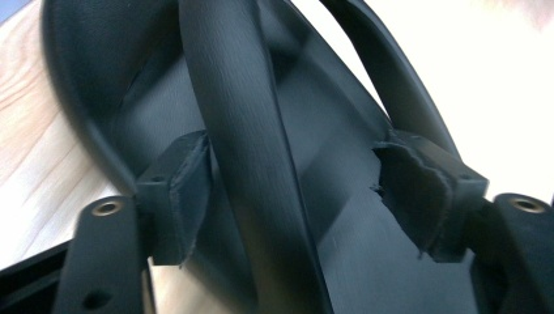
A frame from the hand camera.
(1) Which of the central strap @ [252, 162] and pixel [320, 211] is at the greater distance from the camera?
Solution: pixel [320, 211]
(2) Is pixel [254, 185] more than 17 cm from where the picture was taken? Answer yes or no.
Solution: no
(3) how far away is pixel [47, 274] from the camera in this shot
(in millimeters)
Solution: approx. 62 mm
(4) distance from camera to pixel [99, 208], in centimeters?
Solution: approx. 7.1 cm
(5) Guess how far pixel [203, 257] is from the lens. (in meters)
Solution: approx. 0.105 m
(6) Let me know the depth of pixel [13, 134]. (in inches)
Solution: approx. 4.6 in
